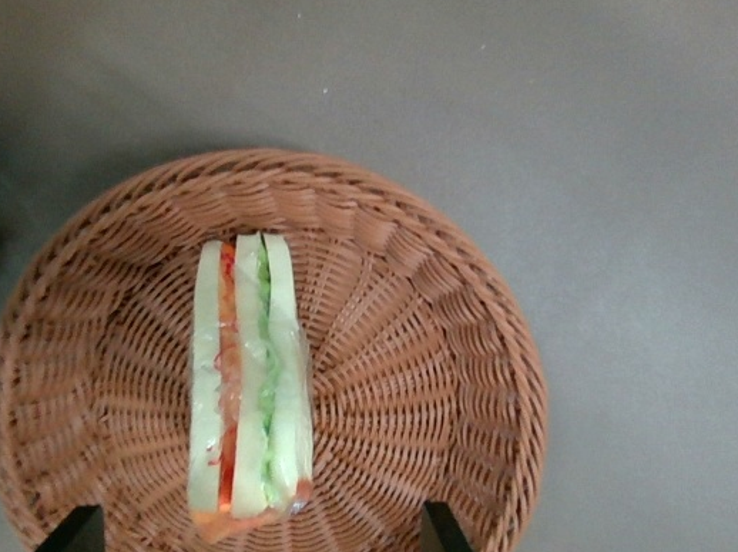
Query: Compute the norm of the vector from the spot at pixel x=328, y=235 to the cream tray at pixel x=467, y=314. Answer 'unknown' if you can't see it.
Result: unknown
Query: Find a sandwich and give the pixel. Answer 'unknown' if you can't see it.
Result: x=251, y=391
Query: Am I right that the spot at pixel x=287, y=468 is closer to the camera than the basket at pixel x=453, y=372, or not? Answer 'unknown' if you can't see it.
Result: yes
